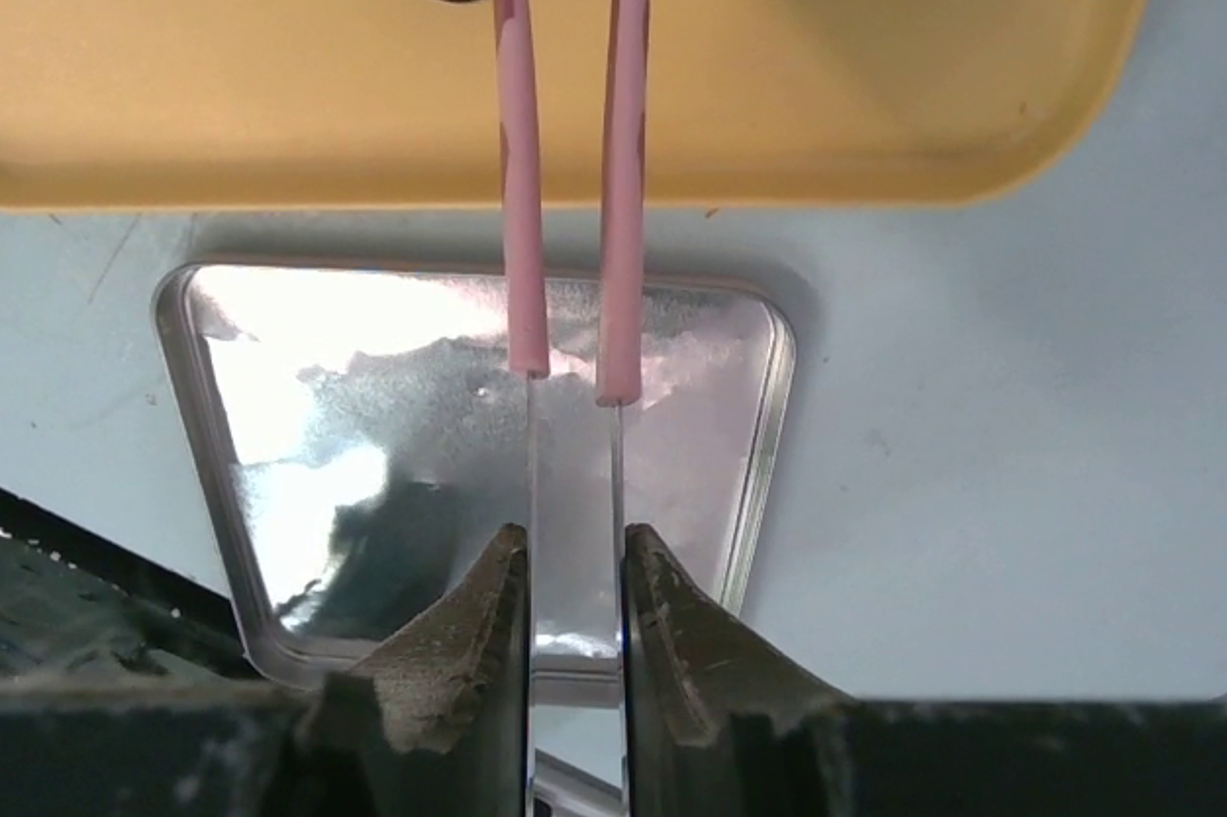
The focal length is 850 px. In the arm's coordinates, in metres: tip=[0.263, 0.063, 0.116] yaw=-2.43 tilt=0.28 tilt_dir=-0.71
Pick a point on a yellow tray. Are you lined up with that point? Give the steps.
Yellow tray: pixel (67, 87)
Going straight down, the gripper lands at: (594, 281)
Error right in the image ~ -0.134 m
Error up in the image ~ 0.053 m
Image right, in the arm's axes = (cos(yaw), sin(yaw)) = (cos(-2.43), sin(-2.43)) = (-0.757, -0.653)
Image up, in the arm's axes = (-sin(yaw), cos(yaw)) = (0.653, -0.757)
Move = error right * image right + error up * image up = -0.134 * (-0.757, -0.653) + 0.053 * (0.653, -0.757) = (0.136, 0.047) m
Target = tip + move = (0.263, 0.063) + (0.136, 0.047) = (0.399, 0.110) m
Length of the move = sqrt(0.136**2 + 0.047**2) = 0.144 m
Lined up (within 0.02 m)? 0.144 >= 0.02, so no
